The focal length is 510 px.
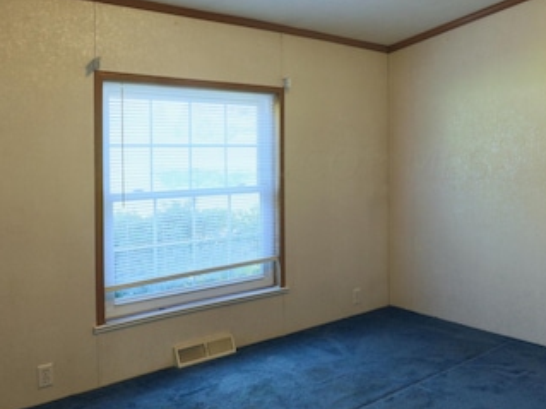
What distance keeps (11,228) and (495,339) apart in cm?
338

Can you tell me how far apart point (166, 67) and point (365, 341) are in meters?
2.53

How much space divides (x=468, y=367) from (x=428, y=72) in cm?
251

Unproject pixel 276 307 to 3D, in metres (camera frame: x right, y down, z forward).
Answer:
(0.06, 0.82, 4.30)

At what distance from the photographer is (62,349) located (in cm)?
350

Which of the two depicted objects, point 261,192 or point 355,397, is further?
point 261,192

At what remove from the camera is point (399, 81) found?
470 centimetres

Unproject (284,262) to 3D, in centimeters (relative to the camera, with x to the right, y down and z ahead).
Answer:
(12, 47, 432)

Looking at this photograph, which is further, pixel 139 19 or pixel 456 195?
pixel 456 195

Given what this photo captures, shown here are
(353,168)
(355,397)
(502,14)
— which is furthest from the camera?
(353,168)

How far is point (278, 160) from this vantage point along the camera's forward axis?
423 centimetres

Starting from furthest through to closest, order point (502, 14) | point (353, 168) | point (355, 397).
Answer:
point (353, 168) → point (502, 14) → point (355, 397)

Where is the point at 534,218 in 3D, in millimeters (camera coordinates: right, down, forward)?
(1990, 115, 3626)

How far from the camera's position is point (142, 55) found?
3.60 m

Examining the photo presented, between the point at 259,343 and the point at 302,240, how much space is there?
0.87 meters

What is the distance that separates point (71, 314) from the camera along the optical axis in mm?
3519

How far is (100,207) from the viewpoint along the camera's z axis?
11.6ft

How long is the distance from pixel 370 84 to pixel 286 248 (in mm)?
1722

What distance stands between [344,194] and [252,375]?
1.76 meters

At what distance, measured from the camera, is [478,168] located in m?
4.02

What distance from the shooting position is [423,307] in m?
4.67

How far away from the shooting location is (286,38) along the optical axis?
4171mm

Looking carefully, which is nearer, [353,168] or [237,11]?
[237,11]
